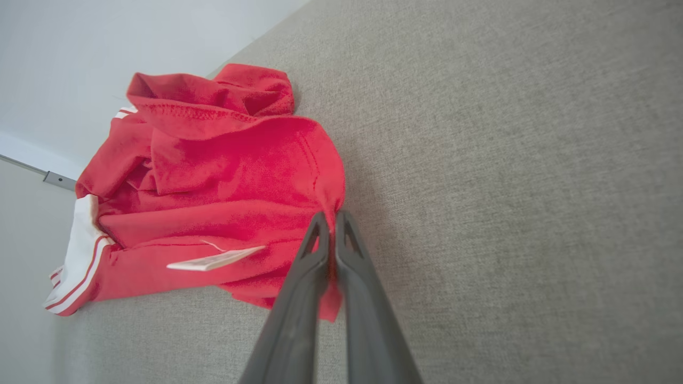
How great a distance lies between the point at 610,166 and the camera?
0.259 feet

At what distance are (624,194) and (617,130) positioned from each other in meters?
0.022

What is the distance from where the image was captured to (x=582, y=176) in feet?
0.274

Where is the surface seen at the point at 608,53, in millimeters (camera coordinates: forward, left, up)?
(88, -98, 50)

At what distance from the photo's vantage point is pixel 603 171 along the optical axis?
8.0 cm

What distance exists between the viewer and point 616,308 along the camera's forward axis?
69 millimetres

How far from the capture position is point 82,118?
711mm

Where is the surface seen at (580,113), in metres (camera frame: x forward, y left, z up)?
(0.089, -0.086, 0.028)

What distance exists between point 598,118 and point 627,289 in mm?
56

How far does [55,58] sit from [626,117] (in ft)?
2.924

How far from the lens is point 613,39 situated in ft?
0.290

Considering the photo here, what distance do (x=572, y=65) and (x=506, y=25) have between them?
37mm

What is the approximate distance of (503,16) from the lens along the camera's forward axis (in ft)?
0.385

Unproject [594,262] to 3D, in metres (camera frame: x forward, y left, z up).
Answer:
(0.076, -0.078, -0.022)

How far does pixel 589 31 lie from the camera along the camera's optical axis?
94 mm

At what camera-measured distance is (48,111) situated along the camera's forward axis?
0.678m
